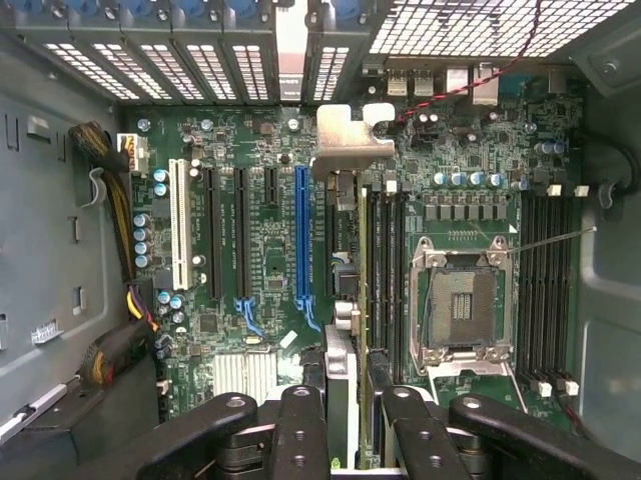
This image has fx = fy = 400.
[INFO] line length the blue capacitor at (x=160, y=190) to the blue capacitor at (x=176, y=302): 8 centimeters
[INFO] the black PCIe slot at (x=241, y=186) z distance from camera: 27 centimeters
